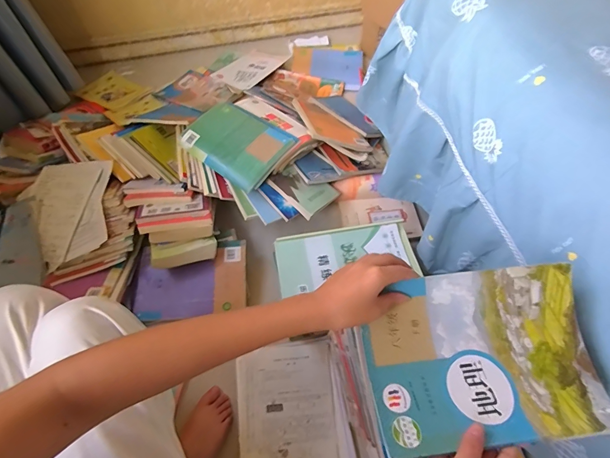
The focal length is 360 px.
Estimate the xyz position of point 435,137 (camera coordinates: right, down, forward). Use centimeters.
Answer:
(26.6, -18.6, 72.8)

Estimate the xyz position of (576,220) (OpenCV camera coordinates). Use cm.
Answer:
(34.6, -1.1, 45.4)

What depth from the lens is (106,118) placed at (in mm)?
1128

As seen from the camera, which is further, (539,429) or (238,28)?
(238,28)

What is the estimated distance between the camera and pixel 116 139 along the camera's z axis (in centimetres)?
94.6

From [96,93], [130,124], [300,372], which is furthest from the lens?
[96,93]

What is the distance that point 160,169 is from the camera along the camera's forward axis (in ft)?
3.20

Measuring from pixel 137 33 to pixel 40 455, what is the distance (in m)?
1.52

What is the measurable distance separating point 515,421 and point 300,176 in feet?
2.30

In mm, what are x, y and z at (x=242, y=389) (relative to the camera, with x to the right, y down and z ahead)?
(-132, 338, 749)

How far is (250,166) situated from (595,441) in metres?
0.80

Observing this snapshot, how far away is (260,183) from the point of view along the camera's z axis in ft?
2.87

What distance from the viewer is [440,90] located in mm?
646

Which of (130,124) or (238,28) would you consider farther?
(238,28)

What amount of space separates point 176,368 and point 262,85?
106.5 centimetres

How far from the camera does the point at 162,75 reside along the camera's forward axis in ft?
4.89

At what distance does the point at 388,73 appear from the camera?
0.92m

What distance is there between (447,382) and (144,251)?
2.469 ft

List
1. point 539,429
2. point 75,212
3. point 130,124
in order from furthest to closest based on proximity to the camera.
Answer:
point 130,124, point 75,212, point 539,429

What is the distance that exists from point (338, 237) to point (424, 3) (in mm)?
507

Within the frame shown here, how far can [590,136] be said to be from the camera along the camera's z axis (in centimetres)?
44.8

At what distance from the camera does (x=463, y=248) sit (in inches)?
27.22

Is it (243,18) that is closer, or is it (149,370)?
(149,370)
